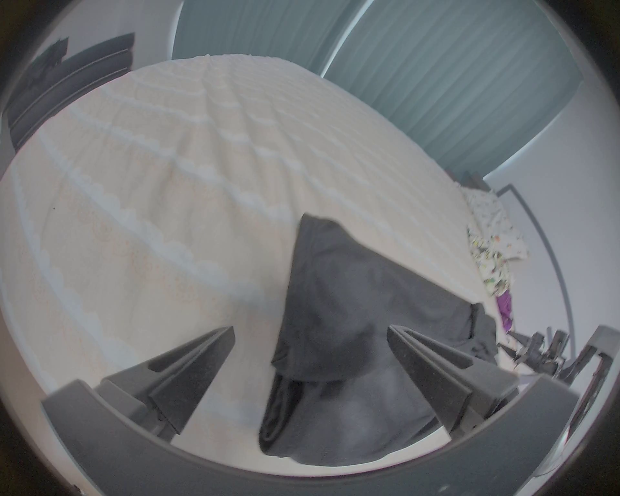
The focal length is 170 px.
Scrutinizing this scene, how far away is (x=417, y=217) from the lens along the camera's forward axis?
1.005ft

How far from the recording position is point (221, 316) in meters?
0.098

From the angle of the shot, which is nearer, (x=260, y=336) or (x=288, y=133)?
(x=260, y=336)

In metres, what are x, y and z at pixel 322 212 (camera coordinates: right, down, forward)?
(0.014, -0.039, 0.179)

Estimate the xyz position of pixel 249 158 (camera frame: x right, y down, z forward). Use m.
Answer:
(-0.067, -0.101, 0.168)

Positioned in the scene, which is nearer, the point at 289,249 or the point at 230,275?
the point at 230,275

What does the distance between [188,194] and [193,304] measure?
9.2 centimetres

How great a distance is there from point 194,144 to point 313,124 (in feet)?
0.752

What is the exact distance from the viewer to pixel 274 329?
0.110 meters

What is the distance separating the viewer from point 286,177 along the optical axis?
17.8 centimetres

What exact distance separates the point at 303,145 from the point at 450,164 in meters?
1.837

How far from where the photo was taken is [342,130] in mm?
333

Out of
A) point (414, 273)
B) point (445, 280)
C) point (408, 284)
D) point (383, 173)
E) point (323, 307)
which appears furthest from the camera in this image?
point (383, 173)

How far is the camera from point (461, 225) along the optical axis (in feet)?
1.760

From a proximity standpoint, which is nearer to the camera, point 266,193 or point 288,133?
point 266,193

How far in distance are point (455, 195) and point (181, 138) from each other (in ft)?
4.033

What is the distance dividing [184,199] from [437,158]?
6.261 feet

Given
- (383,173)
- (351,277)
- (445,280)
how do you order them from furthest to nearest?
(383,173), (445,280), (351,277)

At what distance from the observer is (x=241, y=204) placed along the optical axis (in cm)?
14.0

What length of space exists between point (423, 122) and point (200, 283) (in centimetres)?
174.8

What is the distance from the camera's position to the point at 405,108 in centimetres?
98.2

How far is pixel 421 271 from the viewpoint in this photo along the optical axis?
0.227m

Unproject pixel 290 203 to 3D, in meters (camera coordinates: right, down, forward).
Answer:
(-0.019, -0.045, 0.164)
